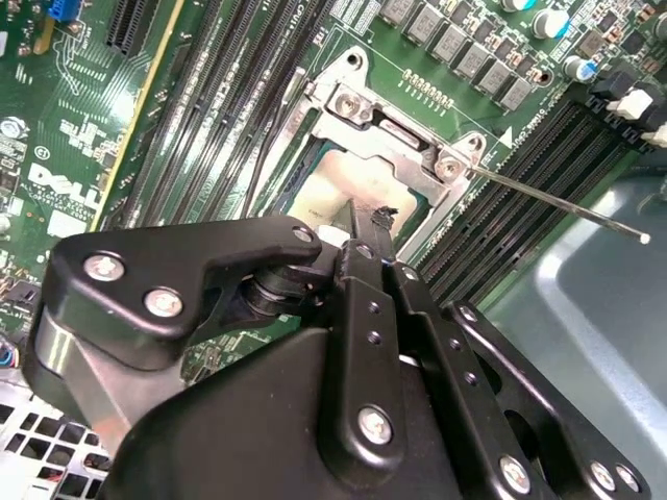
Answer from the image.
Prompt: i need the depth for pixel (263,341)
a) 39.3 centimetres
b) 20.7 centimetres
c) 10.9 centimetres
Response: b

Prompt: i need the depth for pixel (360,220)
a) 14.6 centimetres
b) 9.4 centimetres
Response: a

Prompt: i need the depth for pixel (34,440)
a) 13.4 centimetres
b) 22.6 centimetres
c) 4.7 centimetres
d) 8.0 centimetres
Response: b

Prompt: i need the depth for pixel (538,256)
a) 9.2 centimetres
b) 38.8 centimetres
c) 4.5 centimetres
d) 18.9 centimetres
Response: d

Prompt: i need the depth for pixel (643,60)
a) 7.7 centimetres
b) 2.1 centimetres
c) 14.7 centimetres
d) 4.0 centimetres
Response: c

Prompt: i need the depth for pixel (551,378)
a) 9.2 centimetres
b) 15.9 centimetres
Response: b

